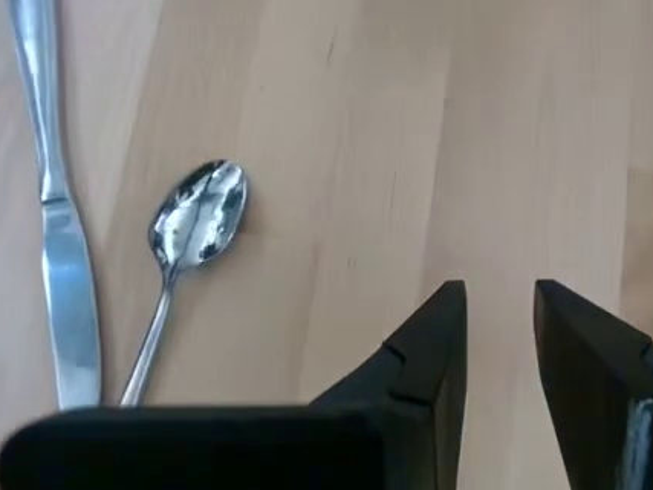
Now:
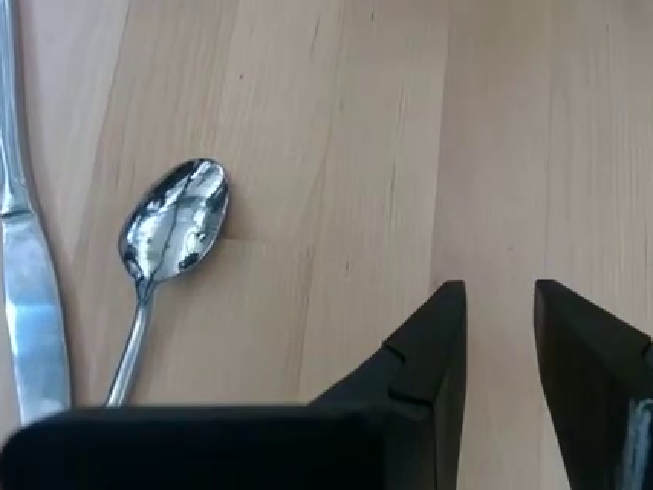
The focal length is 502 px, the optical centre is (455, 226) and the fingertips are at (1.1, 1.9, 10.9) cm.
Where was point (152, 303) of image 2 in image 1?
[174, 289]
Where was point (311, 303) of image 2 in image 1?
[316, 295]
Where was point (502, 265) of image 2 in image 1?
[487, 267]
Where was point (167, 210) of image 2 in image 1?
[191, 204]
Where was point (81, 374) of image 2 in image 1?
[110, 348]
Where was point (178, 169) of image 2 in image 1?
[201, 168]
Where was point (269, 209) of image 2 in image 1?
[282, 207]
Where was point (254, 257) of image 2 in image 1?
[267, 250]
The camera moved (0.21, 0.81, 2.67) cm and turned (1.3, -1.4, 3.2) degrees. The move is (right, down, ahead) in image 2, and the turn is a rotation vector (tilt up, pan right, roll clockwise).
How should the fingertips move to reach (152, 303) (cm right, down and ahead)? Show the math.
In image 1: (174, 289)
Lens distortion: small
Corrected for the turn = (174, 289) rotated by (-1.3, 1.4, -3.2) degrees = (193, 315)
Disparity in x = 193 − 152 = 41 px
Pixels from centre = 193 − 455 = -262 px
Depth = (focal length × move right − pixels from centre × move ahead) ÷ disparity = (502 × 0.21 − (-262) × 2.67) ÷ 41 = (105.42 − (-699.54)) ÷ 41 = 804.96 ÷ 41 = 19.6 cm
Right of the camera ≈ -12.0 cm
Down from the camera ≈ 3.0 cm
Offset = (right, down, depth) − fingertips = (-12.0, 3.0, 19.6) − (1.1, 1.9, 10.9) = (-13.1, 1.1, 8.7) cm
Between the fingers? no
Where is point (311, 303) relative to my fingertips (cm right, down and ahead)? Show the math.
In image 1: (316, 295)
Lens distortion: small
Corrected for the turn = (316, 295) rotated by (-1.3, 1.4, -3.2) degrees = (333, 313)
Disparity in x = 333 − 311 = 22 px
Pixels from centre = 333 − 455 = -122 px
Depth = (focal length × move right − pixels from centre × move ahead) ÷ disparity = (502 × 0.21 − (-122) × 2.67) ÷ 22 = (105.42 − (-325.74)) ÷ 22 = 431.16 ÷ 22 = 19.6 cm
Right of the camera = (x − centre x) × depth ÷ focal length = (311 − 455) × 19.6 ÷ 502 = -5.6 cm
Down from the camera = (y − centre y) × depth ÷ focal length = (303 − 226) × 19.6 ÷ 502 = 3.0 cm
Offset = (right, down, depth) − fingertips = (-5.6, 3.0, 19.6) − (1.1, 1.9, 10.9) = (-6.7, 1.1, 8.7) cm
Between the fingers? no
